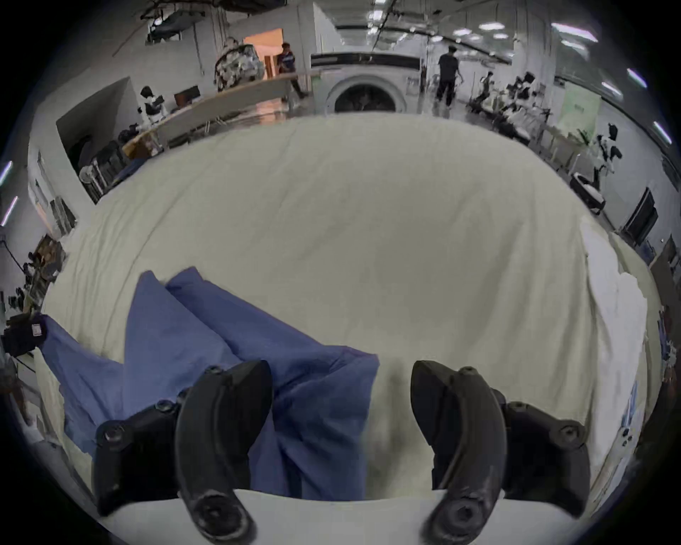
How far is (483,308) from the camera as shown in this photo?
144 millimetres

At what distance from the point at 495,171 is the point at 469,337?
34.6cm

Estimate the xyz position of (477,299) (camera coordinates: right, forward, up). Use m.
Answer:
(0.119, 0.149, -0.023)

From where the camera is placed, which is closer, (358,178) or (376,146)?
(358,178)

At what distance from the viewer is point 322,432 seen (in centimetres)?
9.1

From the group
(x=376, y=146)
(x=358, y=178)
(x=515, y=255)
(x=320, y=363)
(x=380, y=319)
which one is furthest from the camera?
(x=376, y=146)

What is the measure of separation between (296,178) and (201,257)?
6.55 inches

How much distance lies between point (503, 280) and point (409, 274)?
0.10 metres

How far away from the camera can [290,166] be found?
0.29 meters

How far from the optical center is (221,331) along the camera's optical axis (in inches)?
5.60

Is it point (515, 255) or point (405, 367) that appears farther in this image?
point (515, 255)

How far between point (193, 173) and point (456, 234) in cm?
51.4

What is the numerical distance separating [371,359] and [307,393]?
0.05 m

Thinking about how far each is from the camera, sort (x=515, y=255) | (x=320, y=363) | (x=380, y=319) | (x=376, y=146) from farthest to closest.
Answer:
(x=376, y=146), (x=515, y=255), (x=380, y=319), (x=320, y=363)

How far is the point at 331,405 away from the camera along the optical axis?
0.11m

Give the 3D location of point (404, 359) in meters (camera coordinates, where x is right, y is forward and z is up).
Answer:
(0.046, 0.131, -0.062)

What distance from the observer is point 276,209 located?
227 millimetres

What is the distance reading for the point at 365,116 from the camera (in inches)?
18.32

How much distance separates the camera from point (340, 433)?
0.09 m

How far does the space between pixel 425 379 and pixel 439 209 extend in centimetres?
19.7

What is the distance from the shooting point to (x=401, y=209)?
214 mm

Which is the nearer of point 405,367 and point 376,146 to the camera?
point 405,367

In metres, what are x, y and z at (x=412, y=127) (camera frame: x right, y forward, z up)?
(0.180, 0.399, 0.363)
